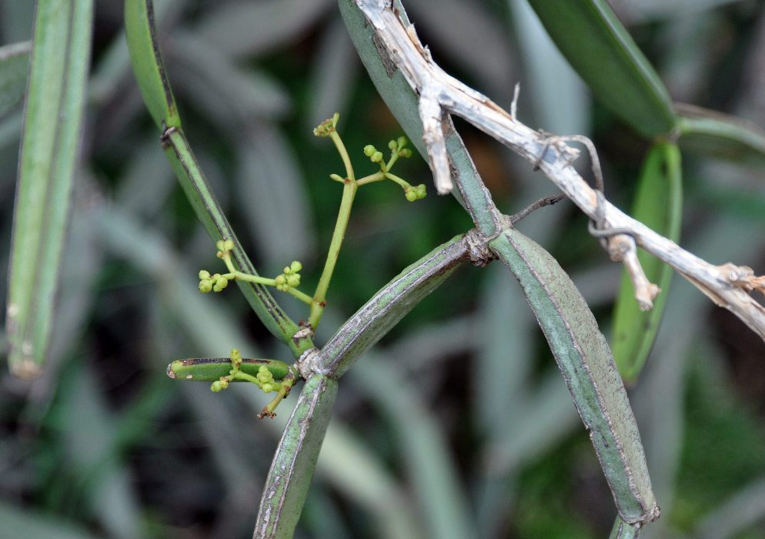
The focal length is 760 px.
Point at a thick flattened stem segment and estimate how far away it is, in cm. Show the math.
Position in the image: (583, 372)
Endpoints: (514, 229), (653, 520)
Size in pixels = sqrt((653 - 514)**2 + (520 - 229)**2) = 322 px
Actual size ~ 7.9 cm
Distance = focal length * actual size / size in pixels = 760 * 7.9 / 322 = 18.6 cm
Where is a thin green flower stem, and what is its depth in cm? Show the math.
Position in the image: (335, 235)
Endpoints: (314, 329), (339, 135)
Size in pixels = sqrt((339 - 314)**2 + (329 - 135)**2) = 196 px
Actual size ~ 5.2 cm
Distance = focal length * actual size / size in pixels = 760 * 5.2 / 196 = 20.2 cm
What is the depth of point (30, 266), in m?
0.22
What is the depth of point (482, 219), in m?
0.19
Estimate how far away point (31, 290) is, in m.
0.22
